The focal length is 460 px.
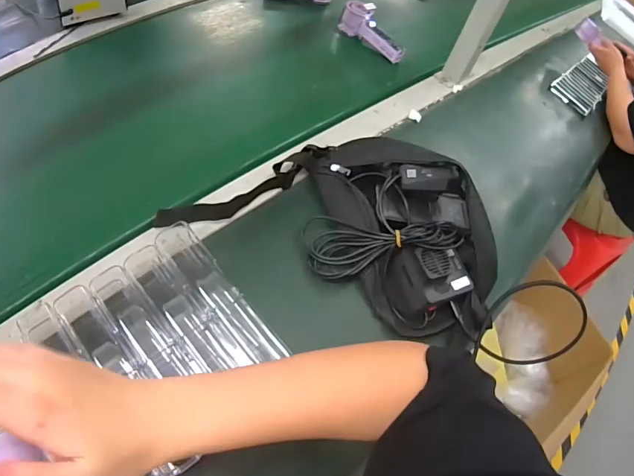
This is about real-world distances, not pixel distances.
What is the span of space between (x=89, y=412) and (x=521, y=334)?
124.5cm

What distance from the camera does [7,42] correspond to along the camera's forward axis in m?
0.64

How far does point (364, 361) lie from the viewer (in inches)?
11.63

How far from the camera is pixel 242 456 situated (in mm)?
442

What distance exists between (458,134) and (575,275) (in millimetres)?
840

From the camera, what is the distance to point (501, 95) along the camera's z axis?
85.9 centimetres

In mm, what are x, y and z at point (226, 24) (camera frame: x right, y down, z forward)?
(-167, -401, 779)

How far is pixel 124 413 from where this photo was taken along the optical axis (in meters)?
0.21

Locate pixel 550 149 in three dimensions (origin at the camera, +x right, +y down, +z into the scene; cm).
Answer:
(44.8, -16.8, 78.3)

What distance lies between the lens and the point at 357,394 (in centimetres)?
28.4

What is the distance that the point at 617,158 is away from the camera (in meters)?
0.94

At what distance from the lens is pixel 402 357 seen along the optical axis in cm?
30.2

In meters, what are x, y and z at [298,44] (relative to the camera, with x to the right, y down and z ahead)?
(-0.033, -0.365, 0.809)

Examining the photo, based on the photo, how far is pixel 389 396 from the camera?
28.8cm

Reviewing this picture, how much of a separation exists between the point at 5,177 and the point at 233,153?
12.35 inches
